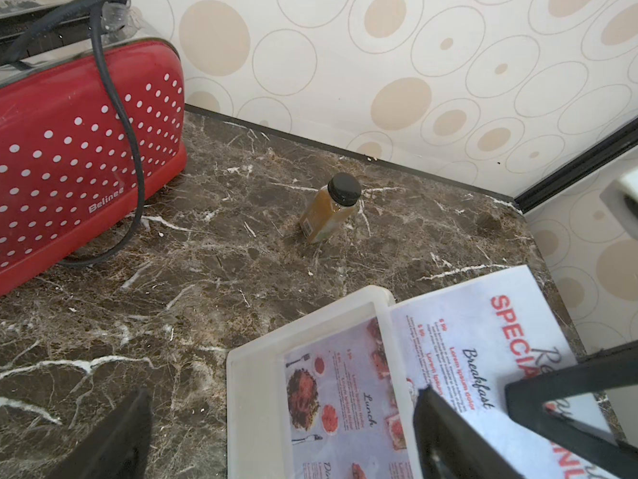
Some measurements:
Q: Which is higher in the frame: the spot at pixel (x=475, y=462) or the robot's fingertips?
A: the robot's fingertips
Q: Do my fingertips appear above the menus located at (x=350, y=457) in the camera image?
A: yes
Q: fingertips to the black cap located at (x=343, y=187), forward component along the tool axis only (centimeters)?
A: approx. 32.3 centimeters
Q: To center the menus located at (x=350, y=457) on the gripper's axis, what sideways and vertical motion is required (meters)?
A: right by 0.044 meters, down by 0.128 meters
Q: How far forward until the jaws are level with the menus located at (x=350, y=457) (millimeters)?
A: approx. 58 millimeters
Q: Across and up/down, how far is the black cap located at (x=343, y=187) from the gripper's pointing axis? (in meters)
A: right by 0.080 meters, down by 0.056 meters
